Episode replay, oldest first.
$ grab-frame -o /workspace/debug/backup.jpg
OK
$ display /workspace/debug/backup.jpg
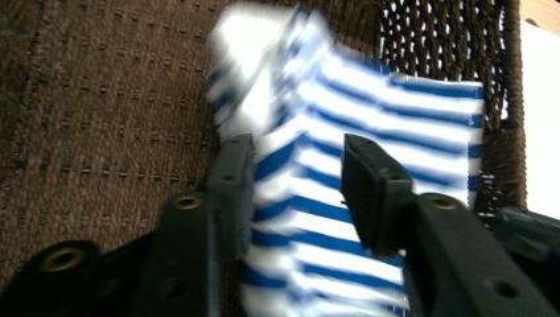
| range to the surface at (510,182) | 16 cm |
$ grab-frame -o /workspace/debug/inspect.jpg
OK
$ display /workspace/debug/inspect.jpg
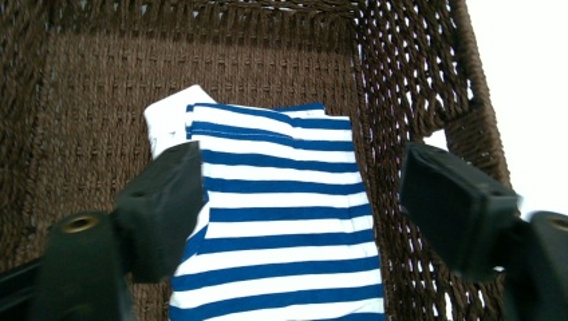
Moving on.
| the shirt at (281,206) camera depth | 19 cm |
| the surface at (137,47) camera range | 23 cm |
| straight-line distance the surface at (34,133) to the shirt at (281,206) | 18 cm |
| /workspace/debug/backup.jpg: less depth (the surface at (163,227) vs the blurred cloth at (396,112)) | The surface at (163,227) |
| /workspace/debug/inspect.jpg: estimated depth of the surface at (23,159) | 19 cm |
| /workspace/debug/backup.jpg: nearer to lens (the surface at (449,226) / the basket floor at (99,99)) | The surface at (449,226) |
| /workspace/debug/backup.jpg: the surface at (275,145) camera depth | 14 cm |
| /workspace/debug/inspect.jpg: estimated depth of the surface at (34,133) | 20 cm |
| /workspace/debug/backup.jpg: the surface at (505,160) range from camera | 16 cm |
